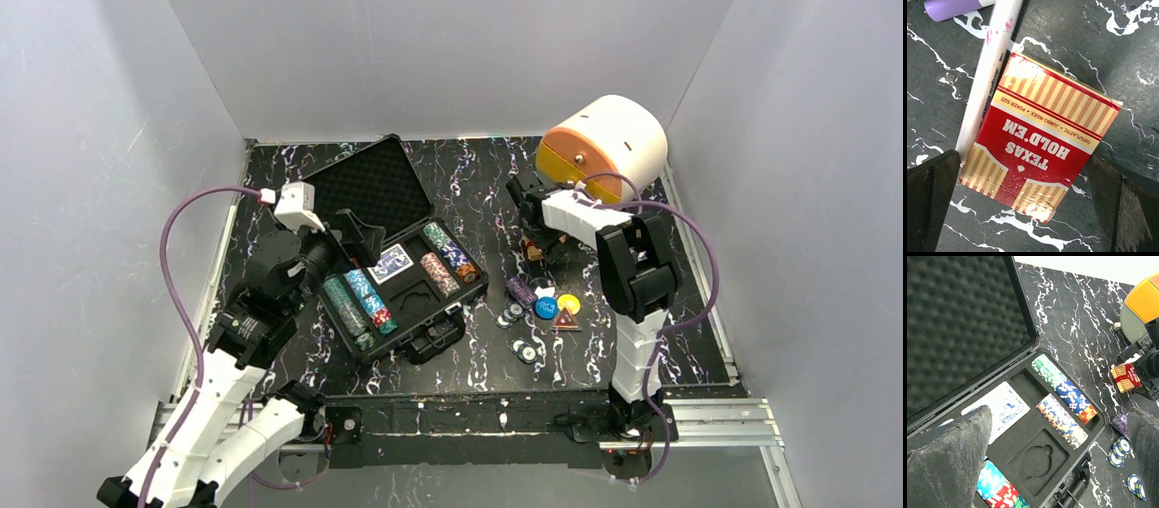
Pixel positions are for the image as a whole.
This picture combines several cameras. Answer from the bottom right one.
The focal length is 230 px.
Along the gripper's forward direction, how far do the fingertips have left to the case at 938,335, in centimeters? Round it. 19 cm from the fingertips.
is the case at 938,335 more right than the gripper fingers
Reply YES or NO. NO
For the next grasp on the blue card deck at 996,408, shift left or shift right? Hmm, left.
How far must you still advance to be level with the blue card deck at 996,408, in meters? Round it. Approximately 0.12 m.
